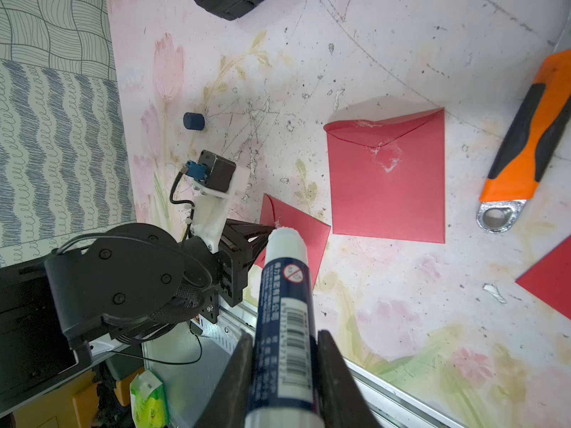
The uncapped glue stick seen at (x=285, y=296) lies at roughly 9.7 cm from the camera.
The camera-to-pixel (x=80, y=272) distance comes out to 14.1 cm.
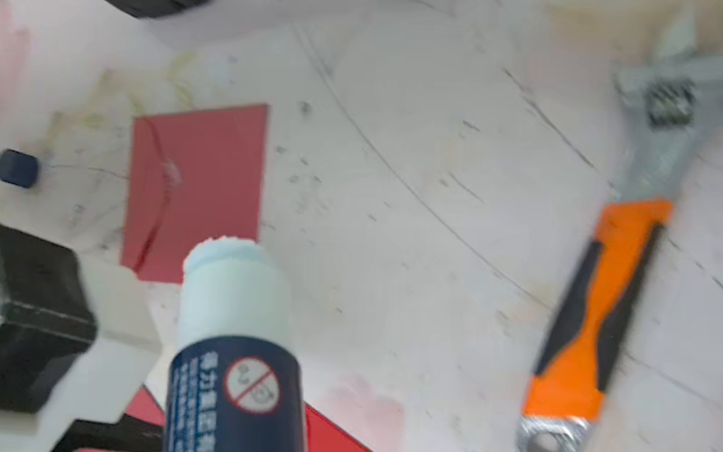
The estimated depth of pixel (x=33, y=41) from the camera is 47.0 cm.
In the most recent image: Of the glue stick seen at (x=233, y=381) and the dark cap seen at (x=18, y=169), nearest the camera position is the glue stick.
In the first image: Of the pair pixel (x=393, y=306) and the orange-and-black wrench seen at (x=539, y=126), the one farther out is pixel (x=393, y=306).
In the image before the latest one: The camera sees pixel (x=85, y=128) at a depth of 57.3 cm.
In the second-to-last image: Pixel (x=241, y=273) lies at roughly 25.2 cm from the camera.
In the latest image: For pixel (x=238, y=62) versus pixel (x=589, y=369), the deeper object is pixel (x=238, y=62).
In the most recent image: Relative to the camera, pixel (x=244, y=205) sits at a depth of 37.2 cm.
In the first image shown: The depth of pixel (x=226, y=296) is 26.4 cm.
